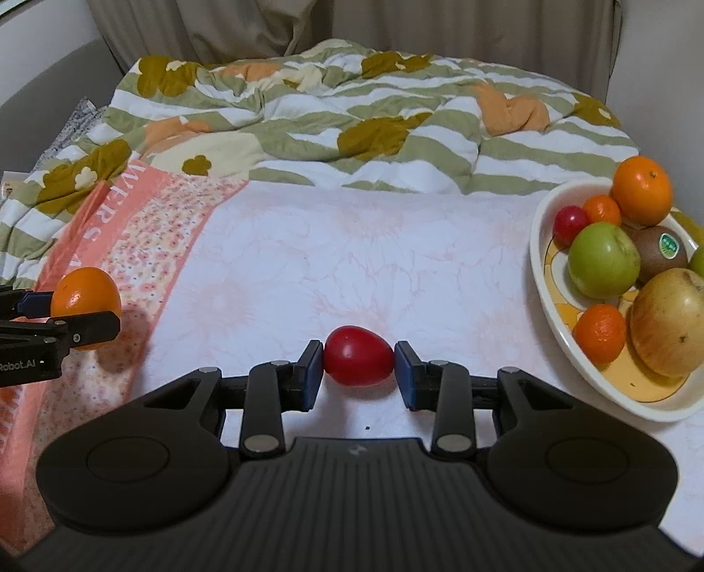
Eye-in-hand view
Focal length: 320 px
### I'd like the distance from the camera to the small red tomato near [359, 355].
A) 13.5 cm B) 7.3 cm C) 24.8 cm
A) 13.5 cm

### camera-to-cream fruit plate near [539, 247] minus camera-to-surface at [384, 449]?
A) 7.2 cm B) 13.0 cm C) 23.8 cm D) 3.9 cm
B) 13.0 cm

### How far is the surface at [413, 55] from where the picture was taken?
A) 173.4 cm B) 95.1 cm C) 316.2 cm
B) 95.1 cm

